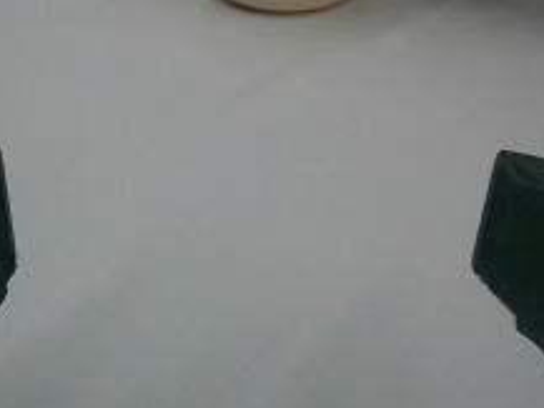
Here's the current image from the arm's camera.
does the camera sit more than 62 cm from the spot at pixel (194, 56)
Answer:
No
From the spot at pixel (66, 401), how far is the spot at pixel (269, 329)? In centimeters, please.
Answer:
6.4 cm
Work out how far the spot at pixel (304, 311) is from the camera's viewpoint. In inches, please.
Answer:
The camera is 7.0 in from the spot at pixel (304, 311).
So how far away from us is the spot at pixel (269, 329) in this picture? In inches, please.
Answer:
About 6.7 in.
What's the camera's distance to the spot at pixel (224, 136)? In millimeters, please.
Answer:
248 mm or so.
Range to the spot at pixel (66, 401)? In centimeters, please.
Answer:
It's 14.7 cm away.
